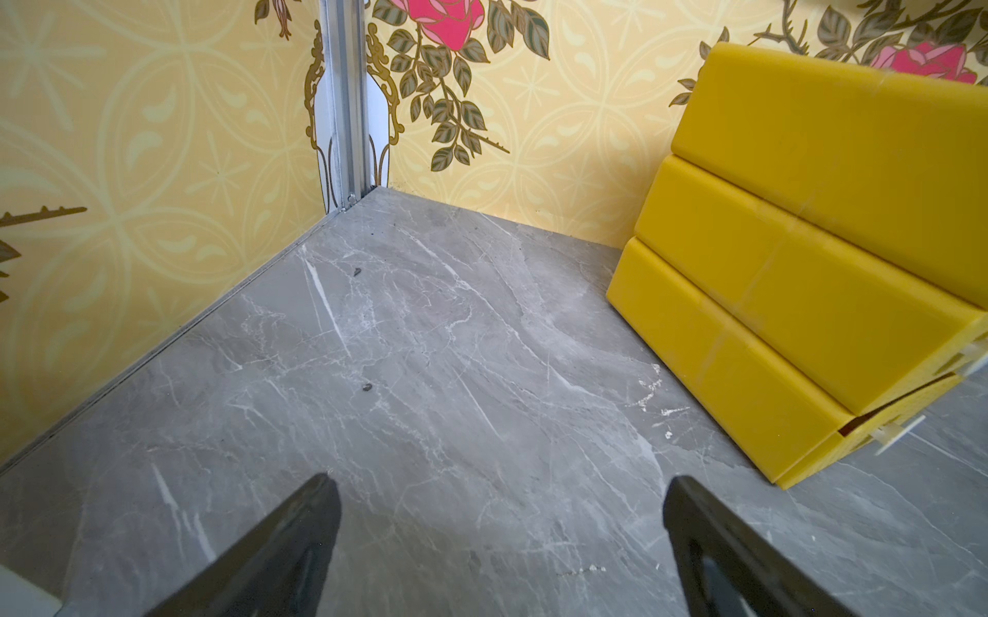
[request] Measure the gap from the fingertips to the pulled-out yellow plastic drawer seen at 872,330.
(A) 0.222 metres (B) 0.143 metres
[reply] A
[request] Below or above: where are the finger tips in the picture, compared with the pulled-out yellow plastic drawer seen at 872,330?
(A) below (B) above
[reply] A
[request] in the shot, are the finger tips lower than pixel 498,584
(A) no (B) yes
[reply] A
